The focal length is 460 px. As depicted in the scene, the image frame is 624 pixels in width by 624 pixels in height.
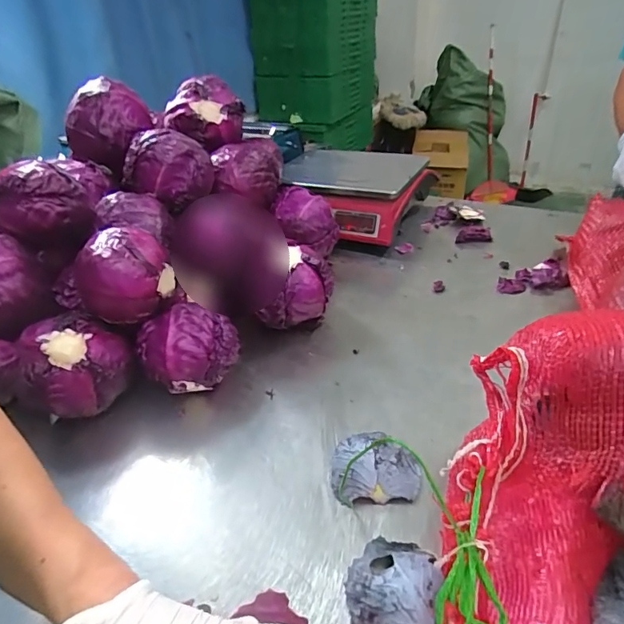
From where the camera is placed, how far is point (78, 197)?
521 millimetres

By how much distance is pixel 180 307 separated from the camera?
0.51 metres

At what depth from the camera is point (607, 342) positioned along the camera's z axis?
12.77 inches

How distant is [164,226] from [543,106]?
62.89 inches

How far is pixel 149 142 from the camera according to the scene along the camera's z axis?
566 millimetres

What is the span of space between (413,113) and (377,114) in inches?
6.56

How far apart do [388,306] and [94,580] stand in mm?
488

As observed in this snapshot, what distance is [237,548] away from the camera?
399mm

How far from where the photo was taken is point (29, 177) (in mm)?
495

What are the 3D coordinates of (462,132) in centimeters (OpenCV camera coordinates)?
(64.1, -76.2, 191.5)

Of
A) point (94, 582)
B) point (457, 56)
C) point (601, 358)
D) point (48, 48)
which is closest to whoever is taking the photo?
point (94, 582)

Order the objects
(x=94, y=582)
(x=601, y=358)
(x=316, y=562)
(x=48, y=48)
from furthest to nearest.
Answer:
(x=48, y=48) > (x=316, y=562) > (x=601, y=358) > (x=94, y=582)

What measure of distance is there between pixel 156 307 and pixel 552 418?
0.40 m

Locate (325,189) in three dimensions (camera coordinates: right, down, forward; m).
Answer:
(0.023, -0.203, 0.755)

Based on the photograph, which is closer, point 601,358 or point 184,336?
point 601,358

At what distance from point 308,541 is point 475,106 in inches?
70.97

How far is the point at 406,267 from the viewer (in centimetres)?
72.9

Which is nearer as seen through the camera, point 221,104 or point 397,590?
point 397,590

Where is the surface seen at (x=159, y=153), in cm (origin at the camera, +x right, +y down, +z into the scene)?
(-18.6, -19.5, 56.7)

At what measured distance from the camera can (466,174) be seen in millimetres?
1918

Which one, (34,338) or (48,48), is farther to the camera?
(48,48)

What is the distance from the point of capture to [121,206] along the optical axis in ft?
1.81

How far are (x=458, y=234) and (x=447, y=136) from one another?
1.33m
